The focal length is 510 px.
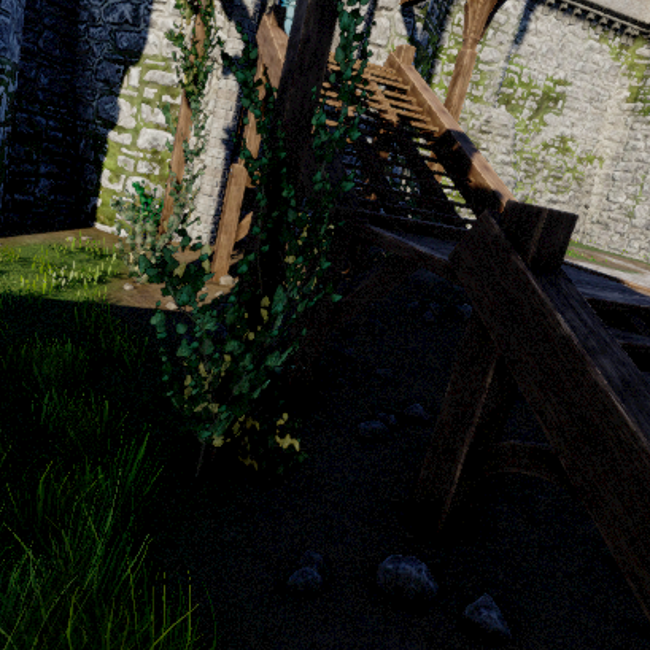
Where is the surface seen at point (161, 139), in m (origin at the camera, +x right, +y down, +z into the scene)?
(-4.24, -4.80, 12.17)

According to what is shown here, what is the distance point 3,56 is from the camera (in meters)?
8.75

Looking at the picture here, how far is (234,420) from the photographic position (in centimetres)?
467

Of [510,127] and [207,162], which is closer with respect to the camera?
[207,162]

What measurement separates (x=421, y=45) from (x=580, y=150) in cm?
2220

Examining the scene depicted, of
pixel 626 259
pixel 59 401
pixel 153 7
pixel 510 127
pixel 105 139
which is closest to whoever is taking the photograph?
pixel 59 401

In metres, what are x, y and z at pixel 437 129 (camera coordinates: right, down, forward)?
(2.01, -3.61, 9.26)

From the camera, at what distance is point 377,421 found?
6.02 metres

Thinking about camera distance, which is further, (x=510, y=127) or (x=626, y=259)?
(x=626, y=259)

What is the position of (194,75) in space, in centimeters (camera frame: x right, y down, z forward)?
(-238, -455, 853)

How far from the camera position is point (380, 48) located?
13534 millimetres

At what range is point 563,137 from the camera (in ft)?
104

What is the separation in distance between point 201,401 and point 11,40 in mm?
9786

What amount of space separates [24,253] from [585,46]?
32775mm

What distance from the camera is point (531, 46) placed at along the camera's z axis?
28470 mm

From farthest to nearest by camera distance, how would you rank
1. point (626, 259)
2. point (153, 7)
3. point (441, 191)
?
point (626, 259), point (153, 7), point (441, 191)

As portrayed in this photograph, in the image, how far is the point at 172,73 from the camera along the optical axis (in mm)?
11657

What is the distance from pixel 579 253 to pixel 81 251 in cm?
2407

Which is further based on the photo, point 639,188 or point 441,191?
point 639,188

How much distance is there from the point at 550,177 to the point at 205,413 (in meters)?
32.5

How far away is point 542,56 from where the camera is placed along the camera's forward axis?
95.1 ft

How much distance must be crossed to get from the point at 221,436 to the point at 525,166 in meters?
31.0

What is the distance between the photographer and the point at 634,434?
290 cm
